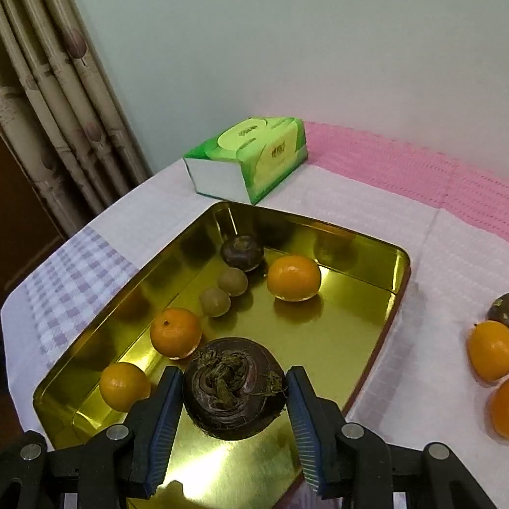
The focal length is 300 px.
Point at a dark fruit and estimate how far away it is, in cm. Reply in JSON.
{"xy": [234, 393], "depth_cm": 10.5}
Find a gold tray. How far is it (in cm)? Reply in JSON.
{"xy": [378, 318], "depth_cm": 20.1}
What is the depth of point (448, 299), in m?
0.193
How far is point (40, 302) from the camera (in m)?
0.321
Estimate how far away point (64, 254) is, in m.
0.378
